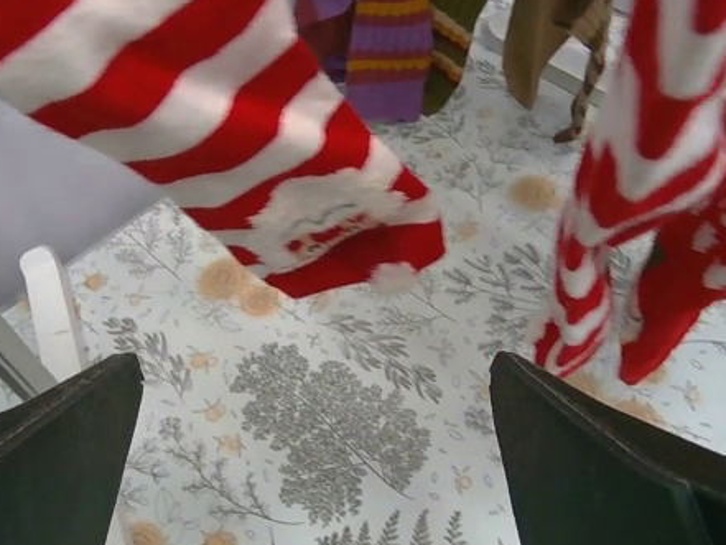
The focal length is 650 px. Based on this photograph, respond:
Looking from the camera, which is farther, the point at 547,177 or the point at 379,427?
the point at 547,177

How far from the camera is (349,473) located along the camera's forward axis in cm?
42.2

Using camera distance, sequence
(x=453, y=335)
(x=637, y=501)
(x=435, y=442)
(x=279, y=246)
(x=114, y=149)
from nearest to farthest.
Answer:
(x=637, y=501) < (x=114, y=149) < (x=279, y=246) < (x=435, y=442) < (x=453, y=335)

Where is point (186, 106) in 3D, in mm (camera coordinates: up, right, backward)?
(42, -44, -160)

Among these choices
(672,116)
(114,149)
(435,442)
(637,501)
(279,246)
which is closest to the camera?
(637,501)

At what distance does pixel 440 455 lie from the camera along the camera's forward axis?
42.3 centimetres

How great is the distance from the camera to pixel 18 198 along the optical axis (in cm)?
53.4

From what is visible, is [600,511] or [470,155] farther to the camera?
[470,155]

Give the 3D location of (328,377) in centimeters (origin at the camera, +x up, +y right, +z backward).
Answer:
(-7.6, -2.5, -46.5)

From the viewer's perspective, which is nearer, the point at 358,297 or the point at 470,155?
the point at 358,297

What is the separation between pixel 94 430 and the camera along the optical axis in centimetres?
11.7

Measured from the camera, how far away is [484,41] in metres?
0.664

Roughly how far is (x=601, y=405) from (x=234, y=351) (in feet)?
1.318

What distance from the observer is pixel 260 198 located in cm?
19.8

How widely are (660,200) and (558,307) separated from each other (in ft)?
0.213

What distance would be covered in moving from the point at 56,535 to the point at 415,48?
51.3 centimetres

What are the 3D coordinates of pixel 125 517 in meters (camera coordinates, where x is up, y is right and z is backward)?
(-0.164, -0.158, -0.417)

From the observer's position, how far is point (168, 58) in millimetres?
152

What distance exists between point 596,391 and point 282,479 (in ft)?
0.712

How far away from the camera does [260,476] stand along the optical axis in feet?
1.402

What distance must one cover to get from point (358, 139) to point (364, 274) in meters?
0.067

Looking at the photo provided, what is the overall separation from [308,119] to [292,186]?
0.077 ft

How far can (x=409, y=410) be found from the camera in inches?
17.48
